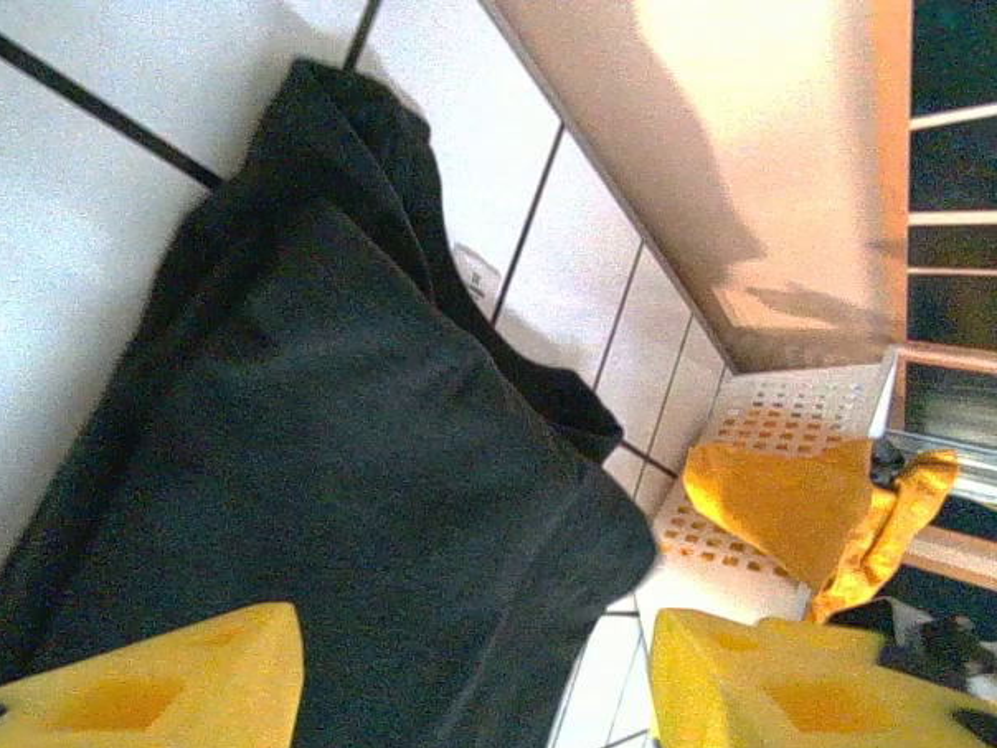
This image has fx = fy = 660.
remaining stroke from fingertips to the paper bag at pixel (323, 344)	can't see any paper bag
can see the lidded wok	nope
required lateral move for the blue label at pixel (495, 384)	not visible
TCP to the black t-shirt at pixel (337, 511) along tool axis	8.0 cm
